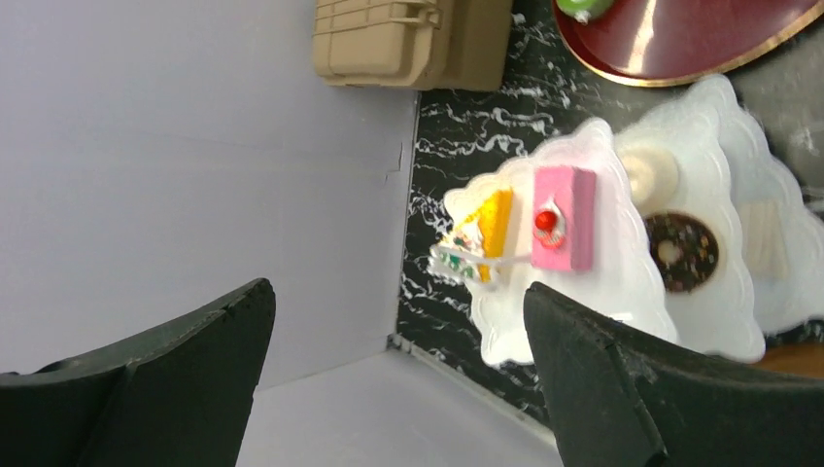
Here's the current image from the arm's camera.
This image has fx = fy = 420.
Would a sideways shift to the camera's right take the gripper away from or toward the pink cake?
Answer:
toward
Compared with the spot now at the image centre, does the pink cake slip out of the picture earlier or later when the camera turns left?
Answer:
earlier
